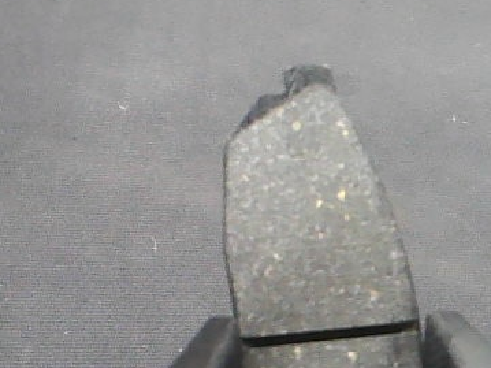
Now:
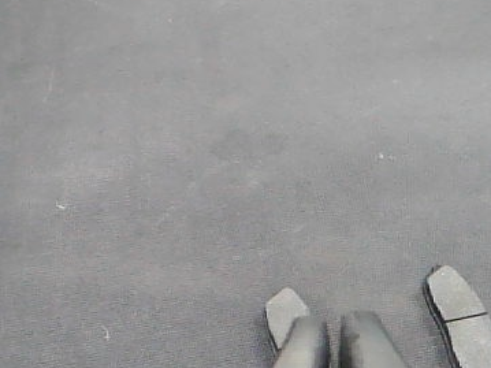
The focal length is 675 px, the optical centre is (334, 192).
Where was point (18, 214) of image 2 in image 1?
[77, 106]
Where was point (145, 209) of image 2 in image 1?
[206, 127]
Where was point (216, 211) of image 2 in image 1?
hidden
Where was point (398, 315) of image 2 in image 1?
[452, 284]
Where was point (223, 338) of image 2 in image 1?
hidden
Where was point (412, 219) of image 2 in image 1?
[478, 190]
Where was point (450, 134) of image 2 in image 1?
out of view
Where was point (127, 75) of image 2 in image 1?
out of view
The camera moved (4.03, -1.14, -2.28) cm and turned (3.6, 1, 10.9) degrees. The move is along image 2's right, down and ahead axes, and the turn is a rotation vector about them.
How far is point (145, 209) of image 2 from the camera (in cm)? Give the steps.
In image 1: (206, 127)
Lens distortion: small
Without the rotation = (206, 127) rotated by (-3.6, -1, -10.9) degrees = (188, 196)
Disparity in x = 188 - 145 = 43 px
Pixels from centre = 188 - 334 = -146 px
Depth = (focal length · move right - pixels from centre · move ahead) / disparity = (675 · 4.03 - (-146) · (-2.28)) / 43 = (2720.25 - 332.88) / 43 = 2387.37 / 43 = 55.5 cm
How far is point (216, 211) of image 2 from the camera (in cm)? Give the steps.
In image 1: hidden, so can't triangulate
Estimated depth ≈ 56.0 cm
